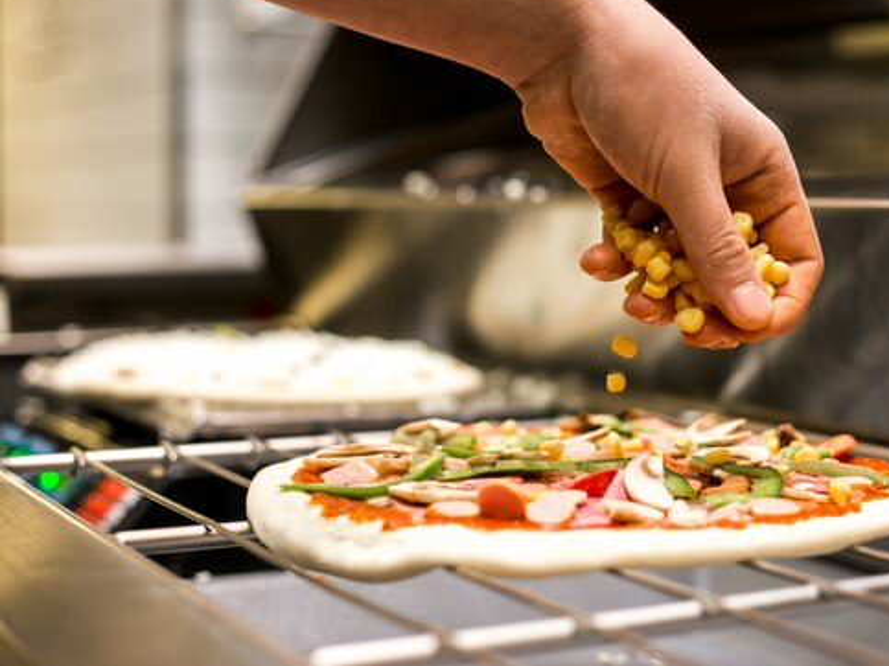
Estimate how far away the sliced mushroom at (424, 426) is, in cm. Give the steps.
Edges: (401, 426), (459, 429)
Physical size ≈ 1.9 cm
Size in the image = sqrt((459 - 401)^2 + (429 - 426)^2) = 58 px
Focal length ≈ 2440 px
Depth = focal length * physical size / size in the image = 2440 * 1.9 / 58 = 79.9 cm
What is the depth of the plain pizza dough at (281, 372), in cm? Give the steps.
Edges: (22, 372), (479, 372)
Physical size ≈ 21.4 cm
Size in the image = 479 - 22 = 457 px
Depth = focal length * physical size / size in the image = 2440 * 21.4 / 457 = 114.3 cm
